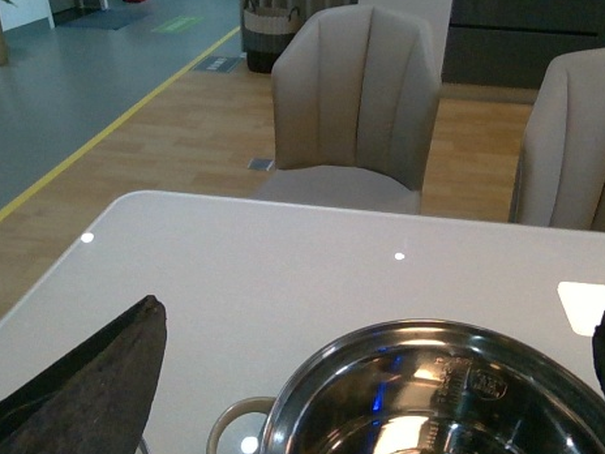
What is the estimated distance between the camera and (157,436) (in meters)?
0.48

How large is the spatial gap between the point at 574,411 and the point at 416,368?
0.365 ft

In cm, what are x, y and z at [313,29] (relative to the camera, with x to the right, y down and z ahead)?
(3.2, -55.7, 144.7)

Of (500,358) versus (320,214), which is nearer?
(500,358)

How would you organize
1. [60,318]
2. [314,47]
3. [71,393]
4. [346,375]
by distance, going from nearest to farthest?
[71,393] < [346,375] < [60,318] < [314,47]

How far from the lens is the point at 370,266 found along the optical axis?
69.9 cm

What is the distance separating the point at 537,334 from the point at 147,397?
0.59 m

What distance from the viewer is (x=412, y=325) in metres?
0.40

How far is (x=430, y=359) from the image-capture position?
394mm

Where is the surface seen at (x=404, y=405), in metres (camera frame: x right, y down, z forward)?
(0.080, 0.139, 0.408)

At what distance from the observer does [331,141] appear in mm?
1575

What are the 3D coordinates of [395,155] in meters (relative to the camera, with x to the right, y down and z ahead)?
(0.269, -0.205, 1.481)

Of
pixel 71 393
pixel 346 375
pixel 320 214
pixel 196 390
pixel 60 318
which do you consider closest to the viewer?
pixel 71 393

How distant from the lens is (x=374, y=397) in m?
0.40

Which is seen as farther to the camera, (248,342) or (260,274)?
(260,274)

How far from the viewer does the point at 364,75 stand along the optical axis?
1471mm

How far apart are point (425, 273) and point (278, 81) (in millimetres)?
917

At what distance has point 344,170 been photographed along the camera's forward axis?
1575 mm

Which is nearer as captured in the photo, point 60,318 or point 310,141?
point 60,318

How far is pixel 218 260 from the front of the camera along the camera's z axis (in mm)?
714

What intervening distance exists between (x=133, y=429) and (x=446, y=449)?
376 millimetres

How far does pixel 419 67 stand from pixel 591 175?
0.51 meters

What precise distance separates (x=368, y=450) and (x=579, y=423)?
154mm
